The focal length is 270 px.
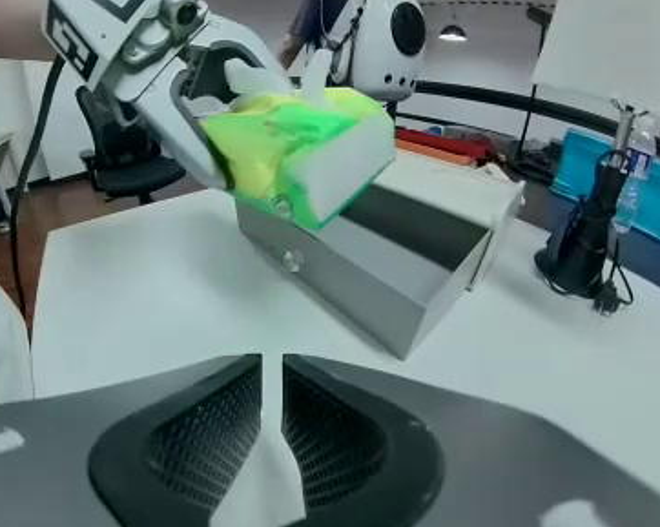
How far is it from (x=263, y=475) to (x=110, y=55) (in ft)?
0.81

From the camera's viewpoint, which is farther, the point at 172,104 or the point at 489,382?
the point at 489,382

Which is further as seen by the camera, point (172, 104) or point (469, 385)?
point (469, 385)

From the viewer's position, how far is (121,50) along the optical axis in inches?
4.21

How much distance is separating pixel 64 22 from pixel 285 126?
149 mm

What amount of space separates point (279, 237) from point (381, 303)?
0.379 feet

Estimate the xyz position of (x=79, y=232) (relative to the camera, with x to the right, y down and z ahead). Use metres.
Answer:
(-0.334, -0.032, 0.274)

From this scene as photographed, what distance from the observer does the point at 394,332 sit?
195mm

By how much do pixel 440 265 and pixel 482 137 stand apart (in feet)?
1.87

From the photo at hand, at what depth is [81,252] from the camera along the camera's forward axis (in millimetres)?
243

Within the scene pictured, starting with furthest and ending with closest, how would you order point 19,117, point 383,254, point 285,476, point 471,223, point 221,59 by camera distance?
point 19,117
point 383,254
point 471,223
point 221,59
point 285,476

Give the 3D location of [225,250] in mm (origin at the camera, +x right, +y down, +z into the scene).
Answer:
(-113, -12, 285)

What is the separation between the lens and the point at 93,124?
1.10 m

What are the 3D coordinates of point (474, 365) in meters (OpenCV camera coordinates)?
(0.111, 0.078, 0.204)

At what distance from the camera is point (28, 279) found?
1068 millimetres

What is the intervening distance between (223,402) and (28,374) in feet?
0.65

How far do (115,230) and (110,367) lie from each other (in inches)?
8.58

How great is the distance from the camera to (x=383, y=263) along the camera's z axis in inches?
11.32

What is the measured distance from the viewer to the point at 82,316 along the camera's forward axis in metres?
0.18

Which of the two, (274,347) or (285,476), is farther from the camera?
(274,347)

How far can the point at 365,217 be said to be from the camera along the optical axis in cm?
33.3

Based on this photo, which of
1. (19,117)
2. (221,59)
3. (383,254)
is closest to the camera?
(221,59)

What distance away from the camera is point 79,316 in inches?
7.07
